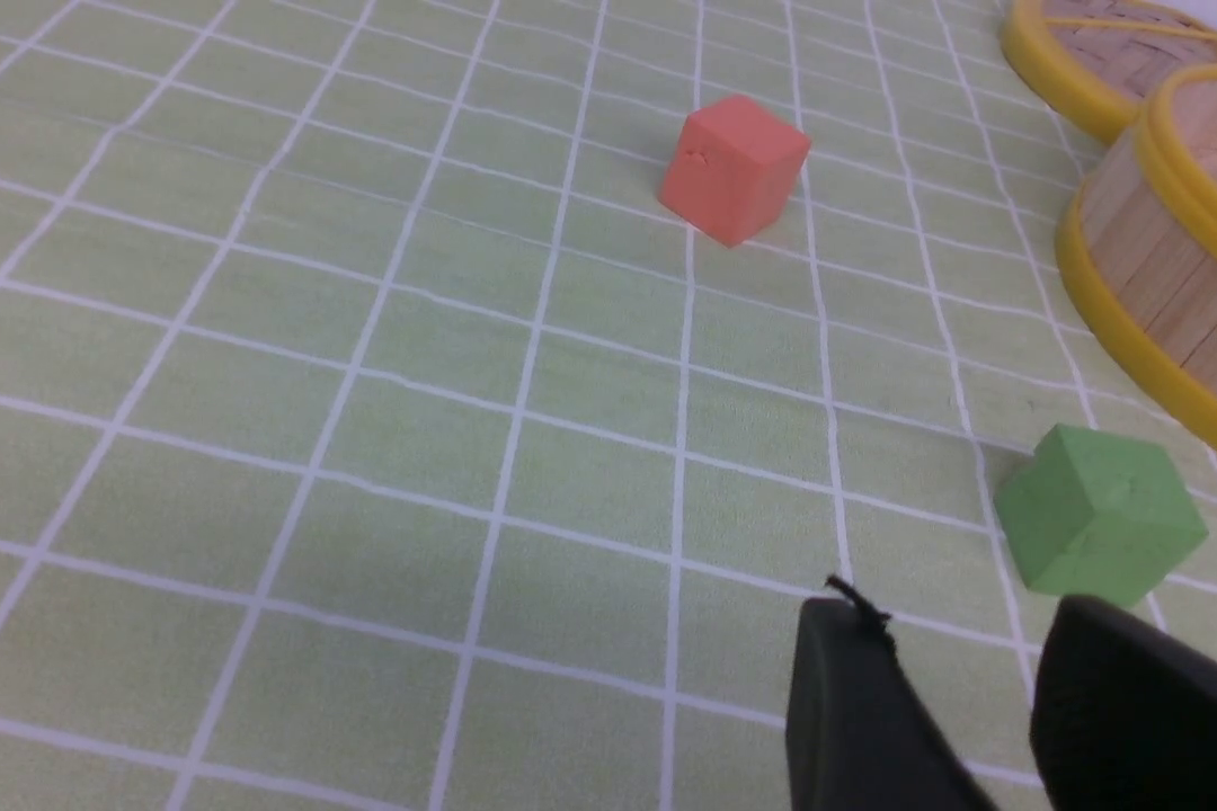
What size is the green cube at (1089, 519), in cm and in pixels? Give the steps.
Physical size ≈ 5.4 cm
Endpoints: (1022, 579), (1166, 452)
Apparent size = √((1166 - 1022)² + (579 - 452)²) = 192 px
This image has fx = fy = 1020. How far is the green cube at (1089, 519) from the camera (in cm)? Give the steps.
Distance from the camera = focal length × physical size / apparent size = 1020 × 5.4 / 192 = 28.7 cm
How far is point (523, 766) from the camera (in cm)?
21.5
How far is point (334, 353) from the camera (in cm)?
28.5
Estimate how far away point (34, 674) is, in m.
0.20
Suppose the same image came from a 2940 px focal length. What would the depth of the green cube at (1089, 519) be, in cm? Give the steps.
Distance from the camera = focal length × physical size / apparent size = 2940 × 5.4 / 192 = 82.7 cm
